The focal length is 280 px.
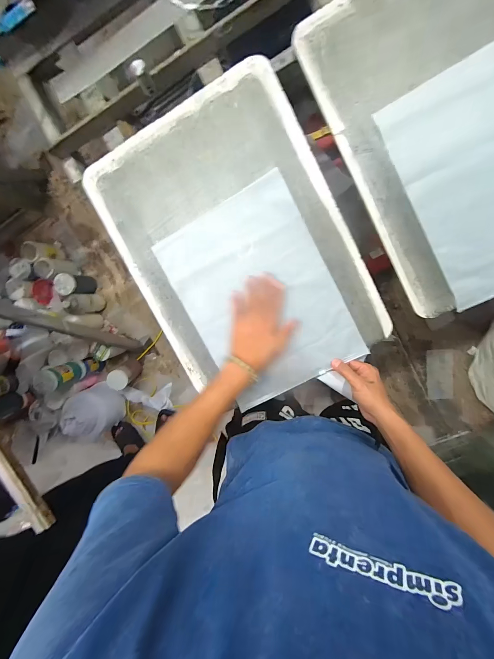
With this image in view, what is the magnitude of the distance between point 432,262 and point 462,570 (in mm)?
439

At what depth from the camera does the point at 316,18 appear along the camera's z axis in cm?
45.2

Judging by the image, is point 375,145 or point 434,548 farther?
point 375,145

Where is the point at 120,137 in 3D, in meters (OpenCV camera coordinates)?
(-0.249, -0.379, 0.543)

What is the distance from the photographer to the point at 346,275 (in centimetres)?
50.8

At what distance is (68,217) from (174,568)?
1.531 m

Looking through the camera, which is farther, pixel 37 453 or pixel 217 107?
pixel 37 453

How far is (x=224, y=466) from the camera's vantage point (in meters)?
0.594

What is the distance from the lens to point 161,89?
50.4 cm

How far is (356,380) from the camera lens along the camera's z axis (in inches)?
19.64

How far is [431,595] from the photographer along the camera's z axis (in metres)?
0.205

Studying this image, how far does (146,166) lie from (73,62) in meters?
0.255

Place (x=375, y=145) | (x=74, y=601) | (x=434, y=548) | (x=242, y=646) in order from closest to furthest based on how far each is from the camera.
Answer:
(x=242, y=646) → (x=74, y=601) → (x=434, y=548) → (x=375, y=145)

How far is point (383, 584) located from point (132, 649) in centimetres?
18.0

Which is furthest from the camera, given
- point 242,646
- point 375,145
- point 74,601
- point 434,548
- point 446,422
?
point 446,422

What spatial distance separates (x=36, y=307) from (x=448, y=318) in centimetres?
187.0

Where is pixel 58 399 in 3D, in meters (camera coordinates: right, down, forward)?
(-0.842, 0.313, 1.231)

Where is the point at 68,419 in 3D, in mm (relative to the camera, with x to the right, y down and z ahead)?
(-802, 407, 1240)

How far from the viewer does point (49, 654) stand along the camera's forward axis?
164 millimetres

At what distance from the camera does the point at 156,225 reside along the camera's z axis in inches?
21.21

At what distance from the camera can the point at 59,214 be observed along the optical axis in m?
1.330

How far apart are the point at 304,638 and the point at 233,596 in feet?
0.176

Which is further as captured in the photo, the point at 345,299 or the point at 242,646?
the point at 345,299
